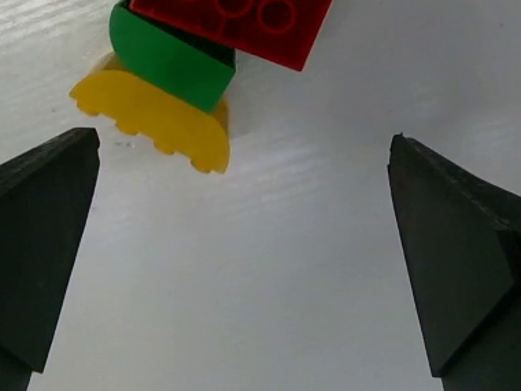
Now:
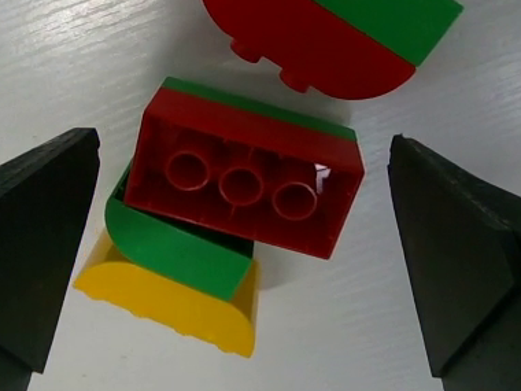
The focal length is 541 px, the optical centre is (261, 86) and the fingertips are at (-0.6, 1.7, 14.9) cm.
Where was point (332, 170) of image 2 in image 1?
out of view
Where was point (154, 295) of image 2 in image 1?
[145, 105]
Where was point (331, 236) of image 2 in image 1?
[303, 50]
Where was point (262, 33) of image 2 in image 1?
out of view
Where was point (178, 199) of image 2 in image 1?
[177, 9]
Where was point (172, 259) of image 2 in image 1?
[165, 68]
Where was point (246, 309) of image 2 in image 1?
[224, 124]
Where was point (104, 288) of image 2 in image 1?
[101, 99]
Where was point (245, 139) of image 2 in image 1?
out of view
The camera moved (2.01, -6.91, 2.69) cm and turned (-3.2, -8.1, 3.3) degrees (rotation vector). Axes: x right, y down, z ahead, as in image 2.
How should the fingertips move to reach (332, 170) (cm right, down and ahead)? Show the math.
Match in image 1: out of view, so can't triangulate
Depth by eye ≈ 15.6 cm
Right of the camera = (x - centre x) · depth / focal length = (332 - 261) · 15.6 / 541 = 2.0 cm
Down from the camera = (y - centre y) · depth / focal length = (170 - 86) · 15.6 / 541 = 2.4 cm
Offset = (right, down, depth) - fingertips = (2.0, 2.4, 15.6) - (-0.6, 1.7, 14.9) = (2.6, 0.7, 0.7) cm
Between the fingers? maybe
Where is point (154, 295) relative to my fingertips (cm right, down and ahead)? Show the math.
Match in image 1: (145, 105)
Lens distortion: small
Without the rotation = (145, 105) rotated by (3.2, 8.1, -3.3) degrees = (224, 79)
Disparity in y = 79 - 295 = -216 px
Pixels from centre = 79 - 86 = -7 px
Depth = (focal length · move down - pixels from centre · move ahead) / disparity = (541 · (-6.91) - (-7) · 2.69) / (-216) = (-3738.31 - (-18.83)) / (-216) = -3719.48 / (-216) = 17.2 cm
Right of the camera = (x - centre x) · depth / focal length = (154 - 261) · 17.2 / 541 = -3.4 cm
Down from the camera = (y - centre y) · depth / focal length = (295 - 86) · 17.2 / 541 = 6.6 cm
Offset = (right, down, depth) - fingertips = (-3.4, 6.6, 17.2) - (-0.6, 1.7, 14.9) = (-2.8, 4.9, 2.3) cm
Between the fingers? no
